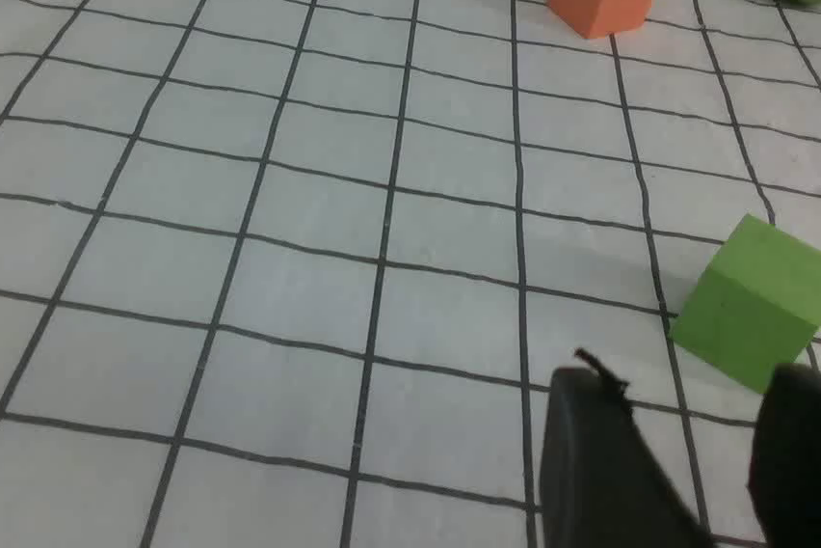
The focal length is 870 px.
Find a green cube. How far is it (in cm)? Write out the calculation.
Pixel: (760, 303)
Opposite edges: (718, 369), (797, 239)
Size in the image = sqrt((797 - 718)^2 + (369 - 239)^2) = 152 px
True size: about 4.8 cm
Distance from the camera = focal length * true size / size in the image = 870 * 4.8 / 152 = 27.5 cm
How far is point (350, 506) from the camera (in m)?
0.230
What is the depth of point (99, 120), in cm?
33.1
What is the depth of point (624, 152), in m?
0.356
